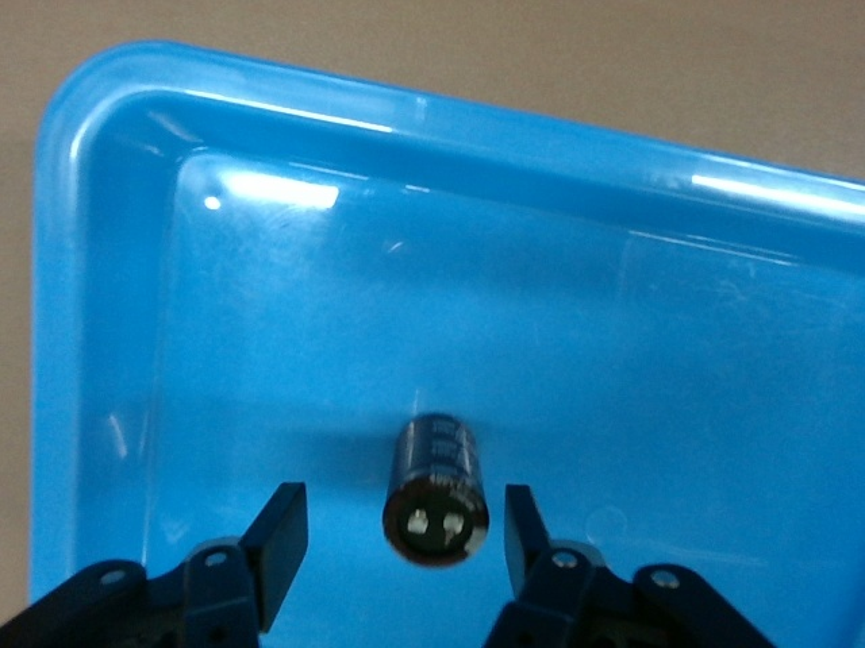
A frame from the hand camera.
true width of the capacitor ... 2.7cm
the blue tray depth ... 15.7cm
